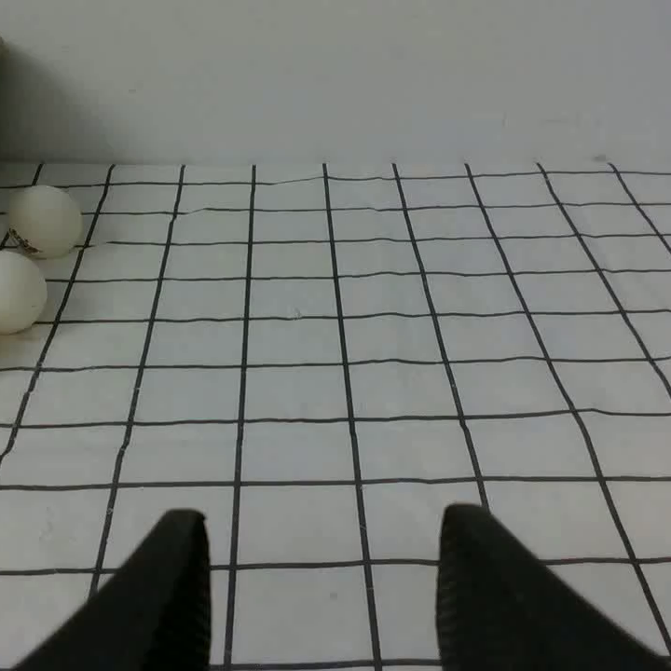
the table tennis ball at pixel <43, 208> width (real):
3.9 cm
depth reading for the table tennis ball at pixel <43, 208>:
47.2 cm
